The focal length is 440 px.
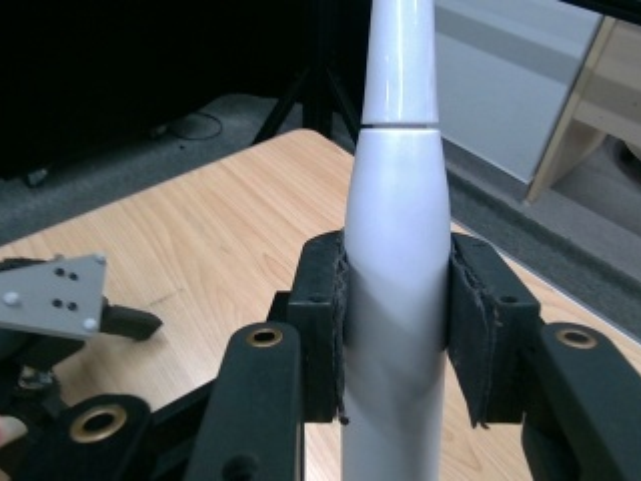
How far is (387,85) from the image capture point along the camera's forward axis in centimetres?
8.2

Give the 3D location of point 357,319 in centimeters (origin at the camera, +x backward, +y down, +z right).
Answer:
(-8.9, 1.6, 0.8)

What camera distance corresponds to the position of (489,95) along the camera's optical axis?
1331mm

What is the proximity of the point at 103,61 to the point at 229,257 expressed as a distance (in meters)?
1.283

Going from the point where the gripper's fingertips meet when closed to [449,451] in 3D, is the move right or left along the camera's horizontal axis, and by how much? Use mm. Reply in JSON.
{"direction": "right", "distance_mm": 72}

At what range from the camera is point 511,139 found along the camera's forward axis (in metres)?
1.347

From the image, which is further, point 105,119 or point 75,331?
point 105,119

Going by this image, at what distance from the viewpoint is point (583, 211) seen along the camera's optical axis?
136.1cm

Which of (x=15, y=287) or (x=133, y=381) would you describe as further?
(x=133, y=381)

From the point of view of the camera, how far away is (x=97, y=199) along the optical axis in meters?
1.453

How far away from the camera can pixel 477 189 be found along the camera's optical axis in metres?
1.441

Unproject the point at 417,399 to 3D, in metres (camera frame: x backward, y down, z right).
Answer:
(-0.090, 0.034, 0.021)

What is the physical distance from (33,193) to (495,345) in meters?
1.698

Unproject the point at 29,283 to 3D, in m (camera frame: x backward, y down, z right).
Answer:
(-0.222, 0.021, -0.141)

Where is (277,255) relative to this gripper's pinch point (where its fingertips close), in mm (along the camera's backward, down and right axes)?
(-312, 8, -58)

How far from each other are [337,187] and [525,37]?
1003 mm

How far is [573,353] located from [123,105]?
1697 millimetres

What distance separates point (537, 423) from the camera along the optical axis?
66 millimetres

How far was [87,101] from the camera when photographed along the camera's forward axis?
1449mm

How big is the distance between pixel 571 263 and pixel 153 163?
141.7 centimetres

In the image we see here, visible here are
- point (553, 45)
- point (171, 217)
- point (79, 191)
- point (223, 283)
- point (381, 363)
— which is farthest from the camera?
point (79, 191)

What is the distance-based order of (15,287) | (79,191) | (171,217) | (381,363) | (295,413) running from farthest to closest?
(79,191) → (171,217) → (15,287) → (381,363) → (295,413)

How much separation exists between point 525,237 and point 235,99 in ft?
4.379

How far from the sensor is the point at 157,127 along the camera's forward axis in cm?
166.2

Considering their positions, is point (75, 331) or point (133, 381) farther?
point (133, 381)

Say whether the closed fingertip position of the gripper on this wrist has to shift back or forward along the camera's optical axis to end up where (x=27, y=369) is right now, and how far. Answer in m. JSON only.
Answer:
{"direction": "forward", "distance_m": 0.136}

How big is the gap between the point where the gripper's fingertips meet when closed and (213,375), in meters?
0.264
